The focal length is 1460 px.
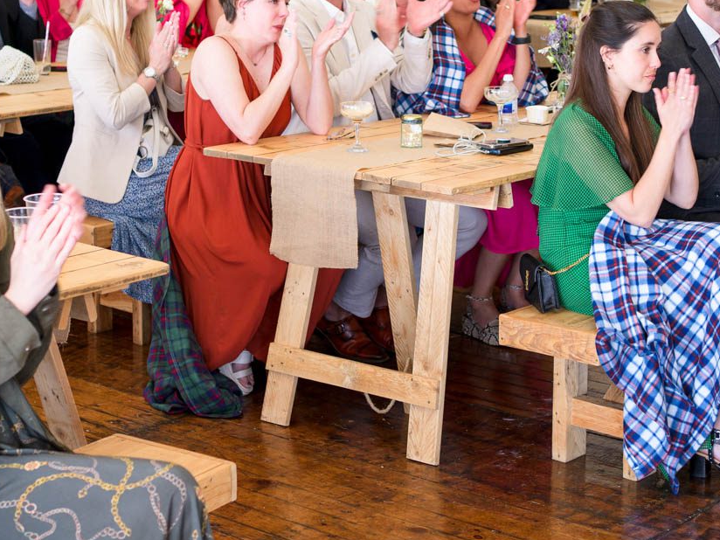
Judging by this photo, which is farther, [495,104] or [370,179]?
[495,104]

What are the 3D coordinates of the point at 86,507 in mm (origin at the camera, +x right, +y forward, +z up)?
(-434, 2370, -375)

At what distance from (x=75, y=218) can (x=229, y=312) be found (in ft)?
6.84

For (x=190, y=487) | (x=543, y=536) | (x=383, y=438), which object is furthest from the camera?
(x=383, y=438)

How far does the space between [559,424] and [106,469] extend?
5.79ft

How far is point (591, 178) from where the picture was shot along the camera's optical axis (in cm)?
360

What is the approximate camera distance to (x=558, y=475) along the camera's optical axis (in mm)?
3833

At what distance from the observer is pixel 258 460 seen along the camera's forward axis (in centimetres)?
398

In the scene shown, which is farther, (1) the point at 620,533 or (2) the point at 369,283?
(2) the point at 369,283

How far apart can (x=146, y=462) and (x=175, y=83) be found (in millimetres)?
2751

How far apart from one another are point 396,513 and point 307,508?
22 cm

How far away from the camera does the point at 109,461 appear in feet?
8.00

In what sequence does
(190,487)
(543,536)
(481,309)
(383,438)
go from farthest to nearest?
(481,309) > (383,438) > (543,536) > (190,487)

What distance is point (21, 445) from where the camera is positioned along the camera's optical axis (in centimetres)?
256

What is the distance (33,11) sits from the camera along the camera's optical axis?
267 inches

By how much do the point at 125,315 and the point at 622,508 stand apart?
240 centimetres

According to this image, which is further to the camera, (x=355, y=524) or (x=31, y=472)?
(x=355, y=524)

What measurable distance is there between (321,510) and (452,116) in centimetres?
178

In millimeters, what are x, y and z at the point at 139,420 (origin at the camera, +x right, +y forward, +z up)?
(-637, 4294, -434)

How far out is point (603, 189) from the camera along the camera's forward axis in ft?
11.8

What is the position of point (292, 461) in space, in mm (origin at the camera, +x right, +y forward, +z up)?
(-180, 3969, -513)

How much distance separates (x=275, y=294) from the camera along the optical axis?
4.58 m

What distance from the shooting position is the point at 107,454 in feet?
8.69
